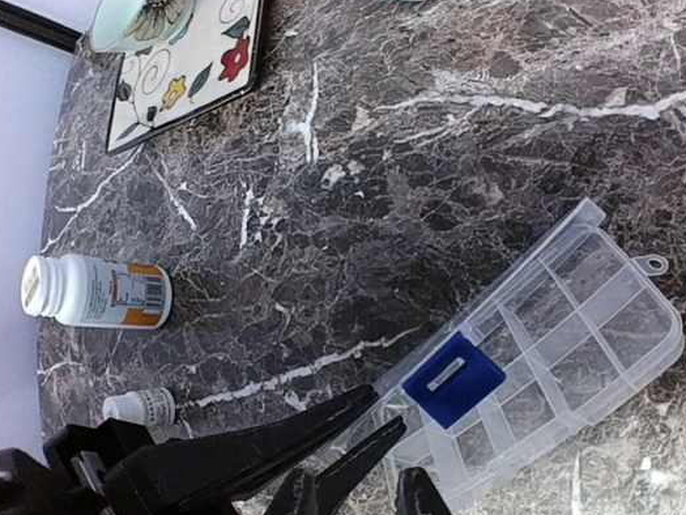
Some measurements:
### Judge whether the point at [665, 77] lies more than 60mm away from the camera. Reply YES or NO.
YES.

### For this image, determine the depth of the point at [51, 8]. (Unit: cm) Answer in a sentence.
Relative to the camera, the point at [51, 8] sits at a depth of 53.5cm.

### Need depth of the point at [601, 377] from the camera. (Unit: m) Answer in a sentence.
The depth of the point at [601, 377] is 0.160m.

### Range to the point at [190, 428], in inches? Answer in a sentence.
The z-distance from the camera to the point at [190, 428] is 11.7in.

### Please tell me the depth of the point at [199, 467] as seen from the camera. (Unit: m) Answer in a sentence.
The point at [199, 467] appears at a camera distance of 0.114m.

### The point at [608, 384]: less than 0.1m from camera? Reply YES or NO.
NO.

